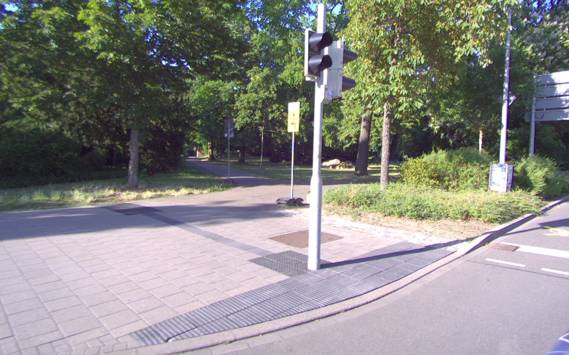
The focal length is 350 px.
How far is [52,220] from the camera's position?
7701 mm

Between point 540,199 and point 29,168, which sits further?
point 29,168

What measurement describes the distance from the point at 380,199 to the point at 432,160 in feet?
21.0

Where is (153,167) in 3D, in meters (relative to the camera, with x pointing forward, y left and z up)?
(21.91, 8.07, 0.64)

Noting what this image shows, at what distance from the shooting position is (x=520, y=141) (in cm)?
2099

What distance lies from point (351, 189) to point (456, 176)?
18.0 feet

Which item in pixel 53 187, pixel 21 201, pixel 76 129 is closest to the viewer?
pixel 21 201

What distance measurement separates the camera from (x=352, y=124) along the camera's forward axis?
108 feet

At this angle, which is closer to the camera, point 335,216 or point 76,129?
point 335,216

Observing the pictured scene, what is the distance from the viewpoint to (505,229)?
293 inches

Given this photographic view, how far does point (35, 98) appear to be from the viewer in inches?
460

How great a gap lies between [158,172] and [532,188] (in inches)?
748

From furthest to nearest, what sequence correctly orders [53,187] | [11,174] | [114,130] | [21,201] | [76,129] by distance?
1. [114,130]
2. [76,129]
3. [11,174]
4. [53,187]
5. [21,201]

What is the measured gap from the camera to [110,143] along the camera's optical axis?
725 inches

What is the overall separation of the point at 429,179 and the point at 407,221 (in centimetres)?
531

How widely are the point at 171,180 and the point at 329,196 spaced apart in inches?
364

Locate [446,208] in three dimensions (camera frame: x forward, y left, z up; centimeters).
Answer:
(815, -372, -69)

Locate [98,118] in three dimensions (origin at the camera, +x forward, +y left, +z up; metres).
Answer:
(21.19, 11.13, 3.41)

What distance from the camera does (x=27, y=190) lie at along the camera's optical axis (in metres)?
11.8

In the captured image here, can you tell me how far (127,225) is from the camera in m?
7.13

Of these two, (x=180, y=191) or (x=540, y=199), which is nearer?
(x=540, y=199)

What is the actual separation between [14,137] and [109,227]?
10.2 metres

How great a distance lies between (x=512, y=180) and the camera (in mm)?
12733
